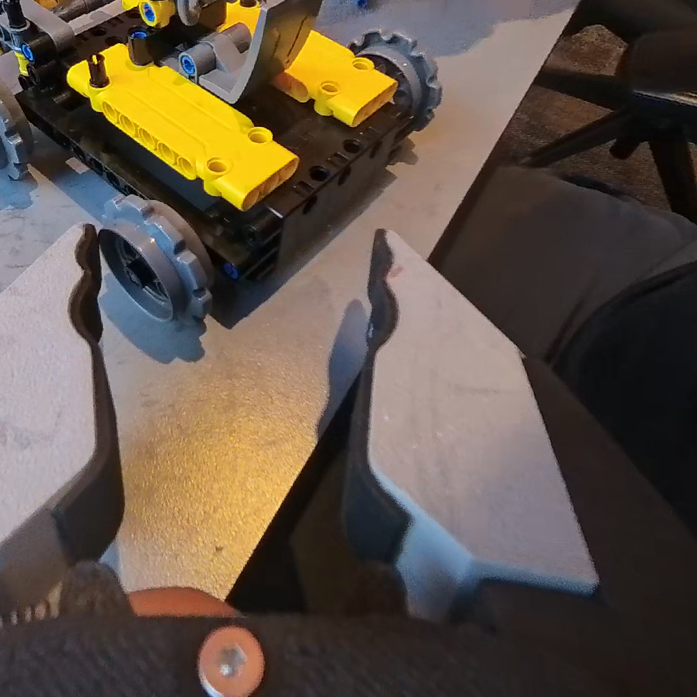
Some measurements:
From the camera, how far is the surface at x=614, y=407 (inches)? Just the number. 8.4
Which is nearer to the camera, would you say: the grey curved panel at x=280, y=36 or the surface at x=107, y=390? surface at x=107, y=390
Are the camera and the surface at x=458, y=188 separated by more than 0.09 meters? yes
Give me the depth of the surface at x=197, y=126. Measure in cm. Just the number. 13.9
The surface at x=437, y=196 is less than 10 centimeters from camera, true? no
